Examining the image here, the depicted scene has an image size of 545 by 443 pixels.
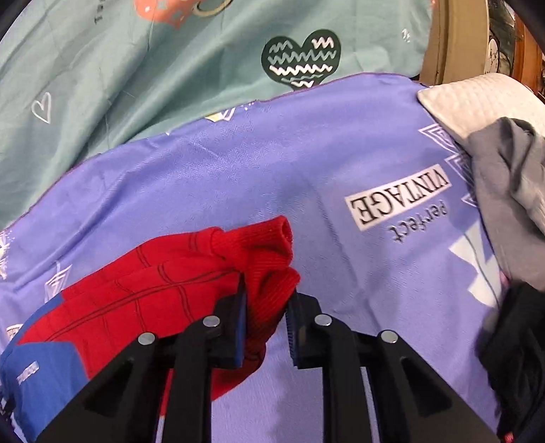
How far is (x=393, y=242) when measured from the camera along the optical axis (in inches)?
6.96

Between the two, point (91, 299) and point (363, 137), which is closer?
point (91, 299)

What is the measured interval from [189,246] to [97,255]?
0.407 feet

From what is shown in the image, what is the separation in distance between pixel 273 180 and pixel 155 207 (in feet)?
0.39

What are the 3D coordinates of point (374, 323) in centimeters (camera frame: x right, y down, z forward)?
(8.0, 7.9, 14.2)

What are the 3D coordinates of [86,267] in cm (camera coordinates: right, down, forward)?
(-20.3, 4.9, 17.0)

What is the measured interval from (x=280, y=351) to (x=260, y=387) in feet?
0.10

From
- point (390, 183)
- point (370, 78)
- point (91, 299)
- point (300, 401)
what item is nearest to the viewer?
point (300, 401)

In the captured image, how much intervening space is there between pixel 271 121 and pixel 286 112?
2.6 cm

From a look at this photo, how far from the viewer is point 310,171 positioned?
0.21 m

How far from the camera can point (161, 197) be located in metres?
0.20

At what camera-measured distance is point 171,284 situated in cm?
14.4

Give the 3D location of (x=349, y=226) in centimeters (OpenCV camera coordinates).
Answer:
(6.7, 0.5, 18.4)

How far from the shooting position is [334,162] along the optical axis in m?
0.21

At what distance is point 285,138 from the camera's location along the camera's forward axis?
8.87 inches

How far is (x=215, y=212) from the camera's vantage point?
0.19m

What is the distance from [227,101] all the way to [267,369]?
1.031ft

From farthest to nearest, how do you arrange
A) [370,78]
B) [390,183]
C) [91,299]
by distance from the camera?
[370,78] > [390,183] > [91,299]

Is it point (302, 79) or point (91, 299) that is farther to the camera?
point (302, 79)

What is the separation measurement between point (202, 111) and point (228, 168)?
0.361 ft

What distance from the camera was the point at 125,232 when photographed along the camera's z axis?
186 millimetres

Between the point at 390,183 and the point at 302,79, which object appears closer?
the point at 390,183

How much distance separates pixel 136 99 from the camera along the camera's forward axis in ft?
0.77
